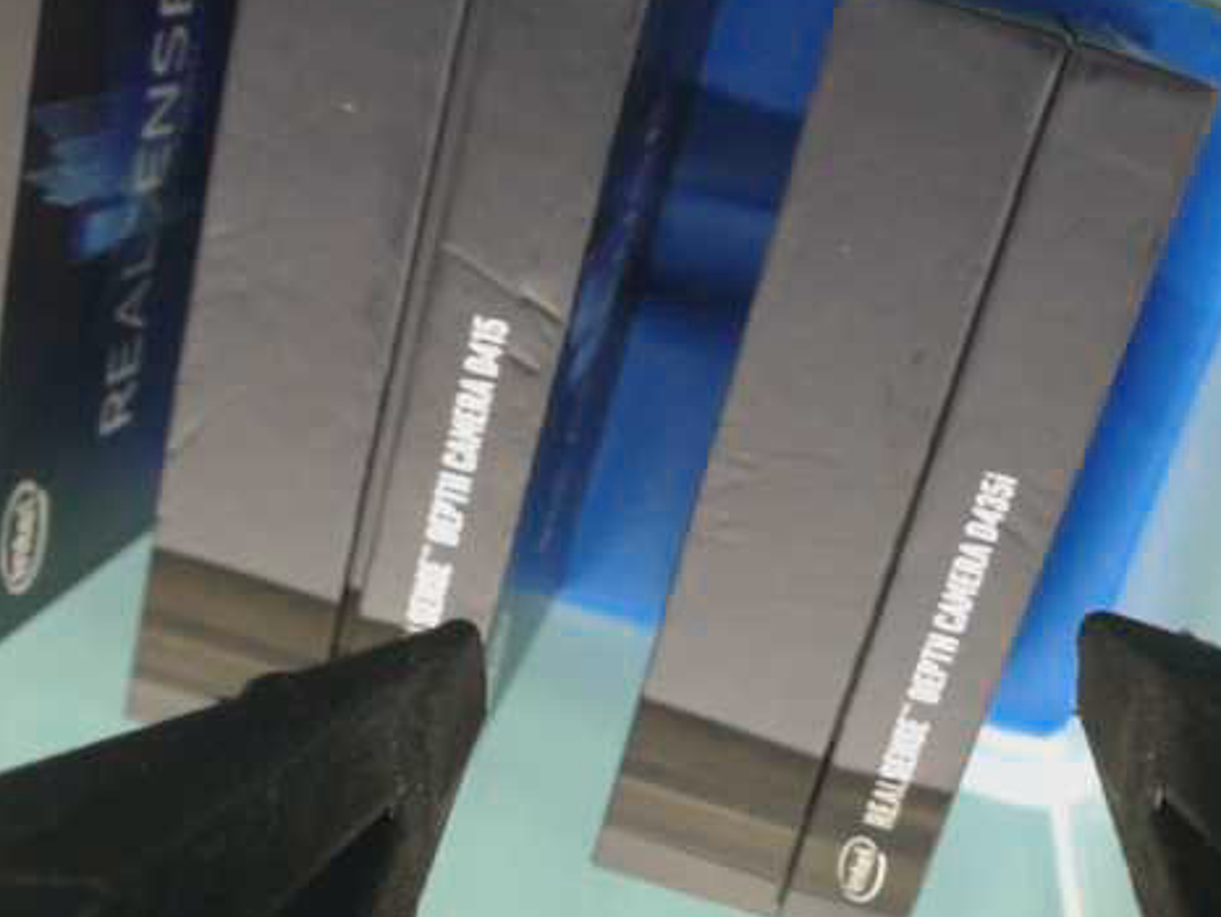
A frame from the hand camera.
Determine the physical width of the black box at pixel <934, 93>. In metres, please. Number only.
0.030
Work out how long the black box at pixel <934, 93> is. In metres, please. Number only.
0.144
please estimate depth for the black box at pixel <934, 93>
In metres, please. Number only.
0.230
